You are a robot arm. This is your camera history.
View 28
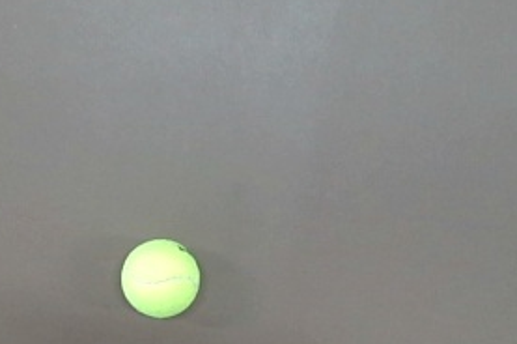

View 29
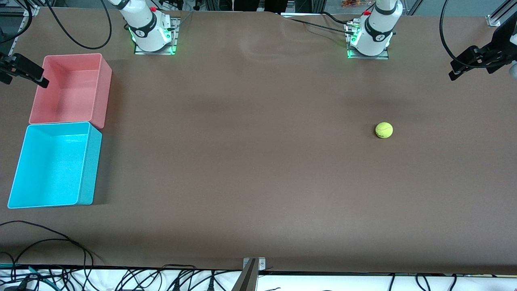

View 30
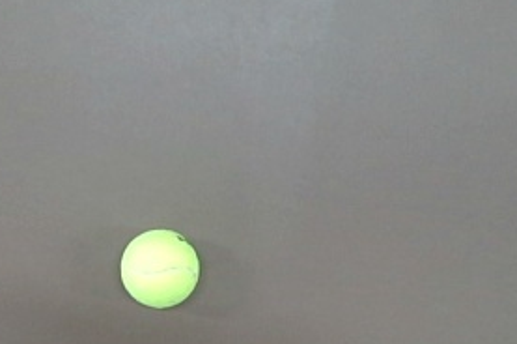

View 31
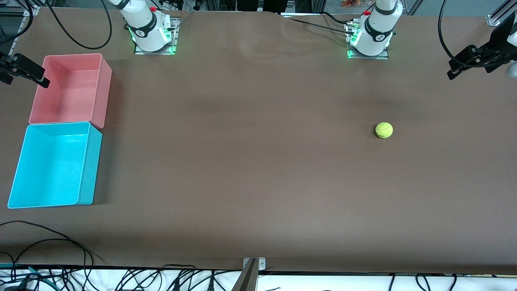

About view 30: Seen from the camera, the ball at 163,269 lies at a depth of 593 mm.
